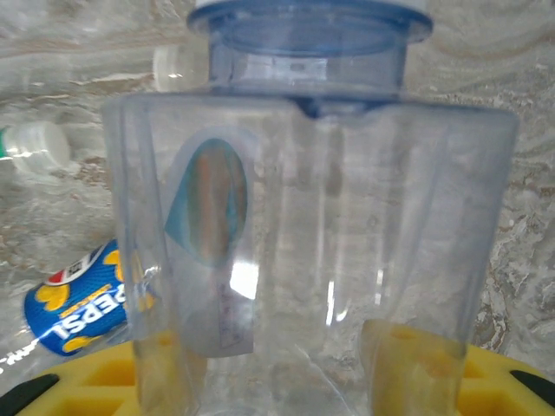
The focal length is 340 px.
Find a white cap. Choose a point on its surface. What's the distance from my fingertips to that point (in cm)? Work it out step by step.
Where the fingertips would meet: pixel (282, 336), depth ≈ 9.3 cm
White cap: pixel (37, 147), depth ≈ 25.3 cm
Forward = object depth − fingertip depth = 25.3 − 9.3 = 16.0 cm
Right of the fingertips ≈ -18.3 cm
Down from the fingertips ≈ -8.1 cm
Distance = √(forward² + right² + down²) = √(16.0² + (-18.3)² + (-8.1)²) = 25.6 cm
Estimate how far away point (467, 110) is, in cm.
30.8
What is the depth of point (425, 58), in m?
0.319
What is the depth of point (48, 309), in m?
0.218
